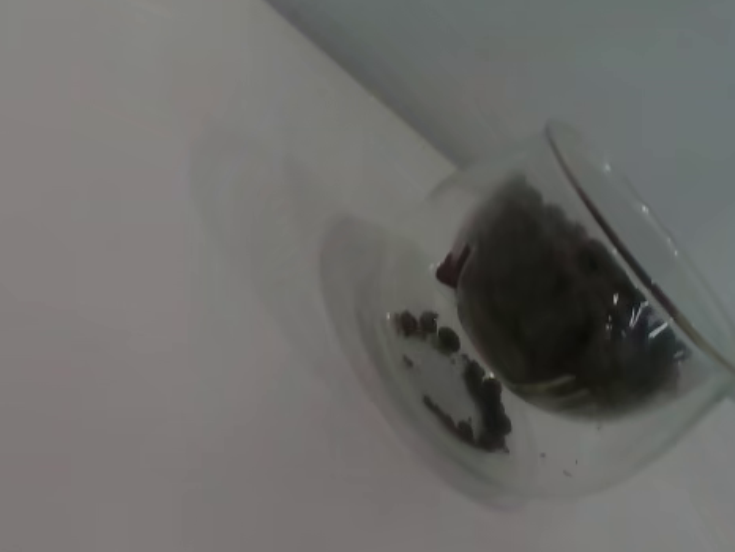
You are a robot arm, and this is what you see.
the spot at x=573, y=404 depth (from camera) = 10.1 inches
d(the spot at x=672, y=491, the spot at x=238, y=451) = 10.7 inches
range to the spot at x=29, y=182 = 7.7 inches
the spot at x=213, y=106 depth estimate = 11.4 inches
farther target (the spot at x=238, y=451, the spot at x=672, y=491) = the spot at x=672, y=491
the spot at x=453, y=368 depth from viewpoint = 10.9 inches
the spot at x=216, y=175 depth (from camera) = 10.4 inches
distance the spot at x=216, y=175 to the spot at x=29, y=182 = 2.9 inches
